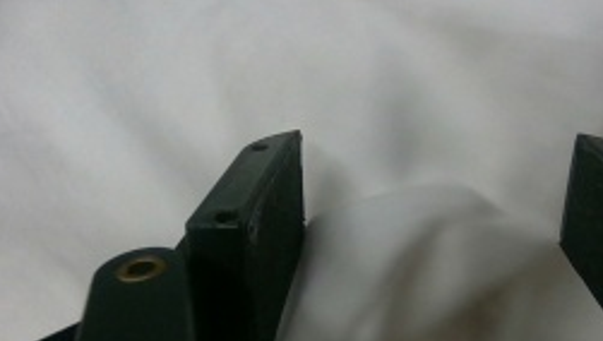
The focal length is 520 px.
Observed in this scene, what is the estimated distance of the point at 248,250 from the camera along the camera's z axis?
71 millimetres

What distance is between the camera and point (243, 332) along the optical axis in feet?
0.24

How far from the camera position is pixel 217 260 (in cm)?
7.1

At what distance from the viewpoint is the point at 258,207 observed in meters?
0.07

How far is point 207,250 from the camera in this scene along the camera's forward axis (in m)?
0.07

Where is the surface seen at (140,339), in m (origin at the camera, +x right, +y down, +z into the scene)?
(-0.016, 0.017, 0.057)

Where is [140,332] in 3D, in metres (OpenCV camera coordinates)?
(-0.016, 0.017, 0.058)

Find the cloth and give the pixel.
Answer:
[356,54]

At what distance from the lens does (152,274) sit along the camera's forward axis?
6.8cm

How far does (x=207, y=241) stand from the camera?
7.0 cm

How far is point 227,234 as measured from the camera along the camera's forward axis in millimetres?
70
